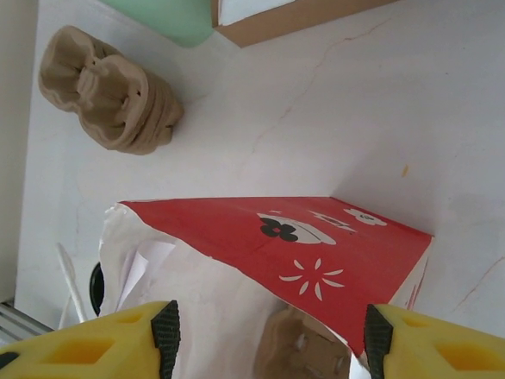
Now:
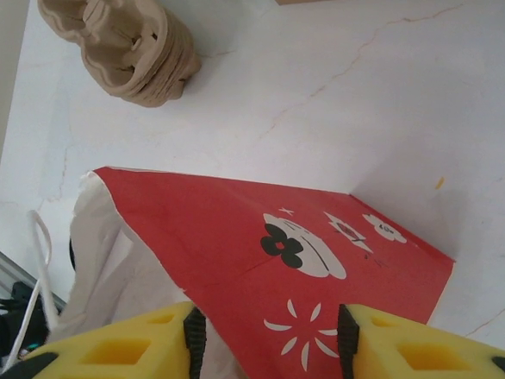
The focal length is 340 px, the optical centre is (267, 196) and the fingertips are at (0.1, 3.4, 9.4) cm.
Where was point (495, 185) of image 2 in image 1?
[452, 162]
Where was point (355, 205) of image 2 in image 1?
[336, 203]
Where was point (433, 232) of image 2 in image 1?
[410, 215]
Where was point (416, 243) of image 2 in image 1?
[396, 225]
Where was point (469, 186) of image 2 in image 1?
[431, 168]
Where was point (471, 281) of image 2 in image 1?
[452, 252]
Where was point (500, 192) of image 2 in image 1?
[458, 168]
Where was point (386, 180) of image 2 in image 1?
[359, 178]
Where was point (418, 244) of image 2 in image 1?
[397, 226]
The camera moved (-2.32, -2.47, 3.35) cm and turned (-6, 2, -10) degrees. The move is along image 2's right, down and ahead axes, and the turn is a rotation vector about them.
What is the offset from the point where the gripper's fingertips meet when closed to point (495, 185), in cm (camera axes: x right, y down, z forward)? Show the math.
Match in image 1: (452, 162)
Lens distortion: small
With the camera's turn undone = (452, 162) rotated by (6, -2, 10) degrees = (445, 158)
Shift in x = 445 - 495 = -50 px
Pixels from centre = 445 - 267 = 178 px
Depth = (focal length * move right - pixels from centre * move ahead) / shift = (340 * (-2.32) - 178 * 3.35) / (-50) = (-788.8 - 596.3) / (-50) = -1385.1 / (-50) = 27.7 cm
Right of the camera: about 18.8 cm
Down from the camera: about -1.0 cm
From the fingertips = (right, down, depth) - fingertips = (18.8, -1.0, 27.7) - (0.1, 3.4, 9.4) = (18.7, -4.4, 18.3) cm
Is that point where the fingertips would close? no
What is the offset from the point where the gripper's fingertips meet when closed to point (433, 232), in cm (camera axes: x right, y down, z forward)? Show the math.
Match in image 1: (410, 215)
Lens distortion: small
With the camera's turn undone = (410, 215) rotated by (6, -2, 10) degrees = (393, 203)
Shift in x = 393 - 433 = -40 px
Pixels from centre = 393 - 267 = 126 px
Depth = (focal length * move right - pixels from centre * move ahead) / shift = (340 * (-2.32) - 126 * 3.35) / (-40) = (-788.8 - 422.1) / (-40) = -1210.9 / (-40) = 30.3 cm
Right of the camera: about 14.9 cm
Down from the camera: about 3.2 cm
From the fingertips = (right, down, depth) - fingertips = (14.9, 3.2, 30.3) - (0.1, 3.4, 9.4) = (14.8, -0.2, 20.9) cm
Is that point where the fingertips would close? no
